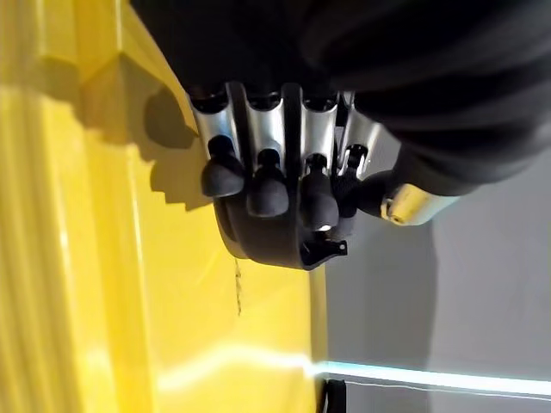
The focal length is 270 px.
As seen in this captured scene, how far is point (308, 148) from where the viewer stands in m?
0.094

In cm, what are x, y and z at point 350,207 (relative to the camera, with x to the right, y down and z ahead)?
(2.9, -0.6, 10.9)

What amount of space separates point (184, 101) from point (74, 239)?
7.2cm

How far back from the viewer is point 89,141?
8.0cm

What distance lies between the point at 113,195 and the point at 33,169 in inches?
0.80

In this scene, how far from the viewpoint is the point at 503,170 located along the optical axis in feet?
0.197

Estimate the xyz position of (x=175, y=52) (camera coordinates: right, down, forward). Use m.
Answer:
(-0.027, -0.044, 0.070)

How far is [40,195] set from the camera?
0.071 metres

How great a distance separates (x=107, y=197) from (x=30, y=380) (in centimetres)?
5.5

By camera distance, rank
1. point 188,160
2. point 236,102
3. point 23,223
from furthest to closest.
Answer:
1. point 188,160
2. point 236,102
3. point 23,223

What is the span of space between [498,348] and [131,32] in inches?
37.24

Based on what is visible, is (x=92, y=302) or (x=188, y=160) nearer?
(x=92, y=302)

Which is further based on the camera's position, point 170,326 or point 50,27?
point 170,326

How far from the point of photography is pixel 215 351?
14.1cm

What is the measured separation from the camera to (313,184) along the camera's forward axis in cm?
9.1

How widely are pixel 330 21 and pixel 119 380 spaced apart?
0.114 m

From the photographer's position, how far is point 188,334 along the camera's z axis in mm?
120

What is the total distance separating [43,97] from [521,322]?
95.5 cm

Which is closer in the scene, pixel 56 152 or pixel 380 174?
pixel 56 152

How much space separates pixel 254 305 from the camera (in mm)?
184

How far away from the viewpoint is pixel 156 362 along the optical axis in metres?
0.102

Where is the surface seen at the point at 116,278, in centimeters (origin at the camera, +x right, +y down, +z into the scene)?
(-5.3, 1.8, 8.7)

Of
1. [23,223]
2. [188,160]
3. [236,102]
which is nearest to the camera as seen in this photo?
[23,223]
